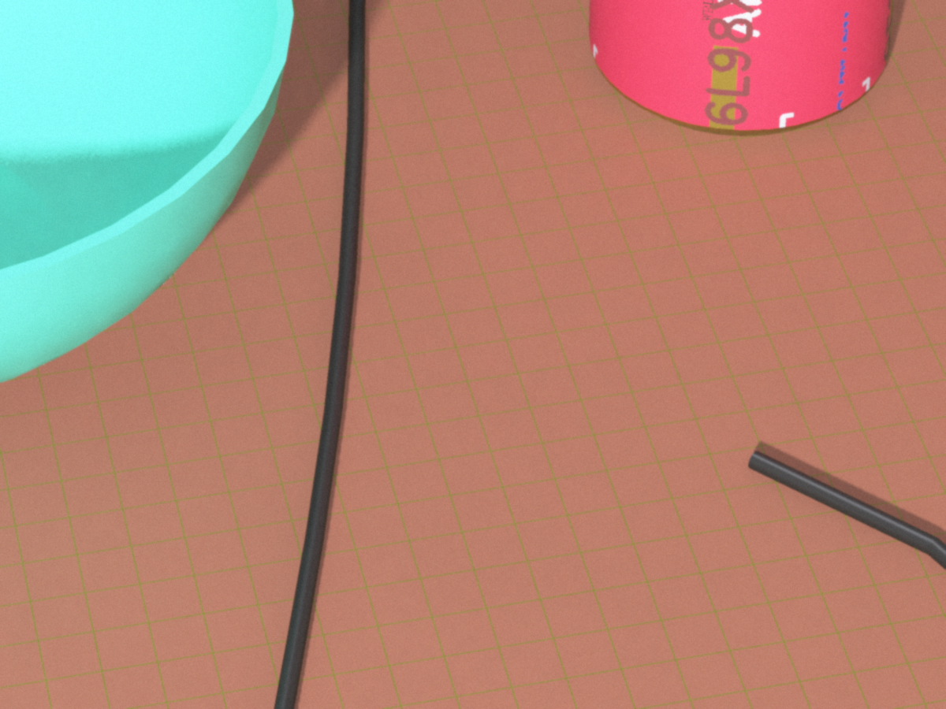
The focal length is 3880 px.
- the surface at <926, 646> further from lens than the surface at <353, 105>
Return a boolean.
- False
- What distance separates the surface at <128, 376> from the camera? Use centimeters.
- 78.0 cm
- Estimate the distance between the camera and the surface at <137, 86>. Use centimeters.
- 81.9 cm
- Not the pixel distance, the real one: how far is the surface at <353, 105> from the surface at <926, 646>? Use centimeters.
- 19.2 cm
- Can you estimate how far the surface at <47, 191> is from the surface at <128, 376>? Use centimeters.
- 5.7 cm
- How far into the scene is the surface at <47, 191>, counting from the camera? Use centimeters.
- 81.6 cm
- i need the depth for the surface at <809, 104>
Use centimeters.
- 82.9 cm
